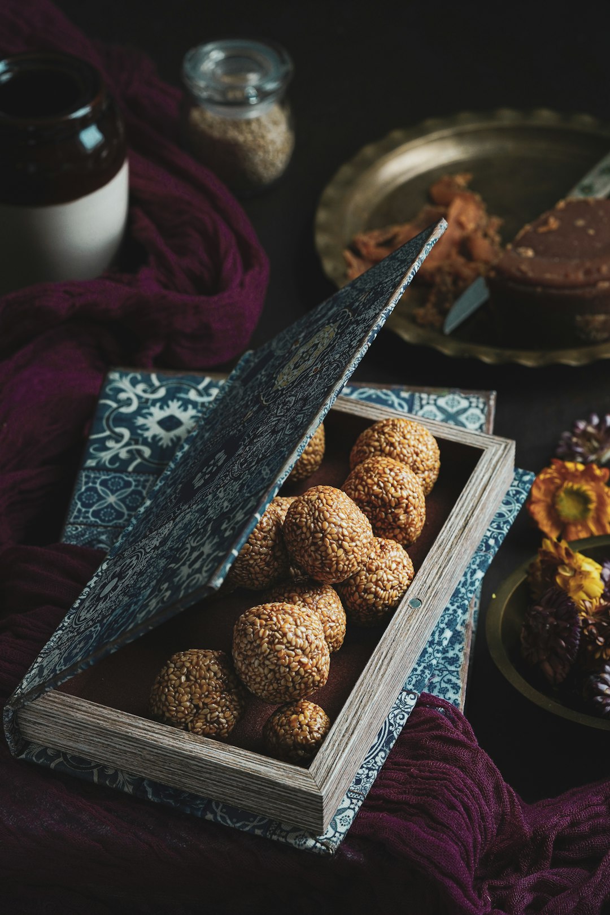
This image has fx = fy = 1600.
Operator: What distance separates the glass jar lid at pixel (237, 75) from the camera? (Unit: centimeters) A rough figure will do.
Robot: Its depth is about 94 cm.
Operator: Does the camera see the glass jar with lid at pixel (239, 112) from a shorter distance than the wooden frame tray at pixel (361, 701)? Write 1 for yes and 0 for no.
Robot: 0
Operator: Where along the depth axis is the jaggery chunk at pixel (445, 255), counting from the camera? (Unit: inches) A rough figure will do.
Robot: It's roughly 35 in from the lens.
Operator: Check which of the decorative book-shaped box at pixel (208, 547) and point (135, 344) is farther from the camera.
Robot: Point (135, 344) lies farther out.
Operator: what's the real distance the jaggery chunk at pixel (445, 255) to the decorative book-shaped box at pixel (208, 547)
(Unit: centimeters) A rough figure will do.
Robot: Estimated: 37 cm.
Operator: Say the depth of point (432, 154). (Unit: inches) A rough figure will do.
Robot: About 39 in from the camera.
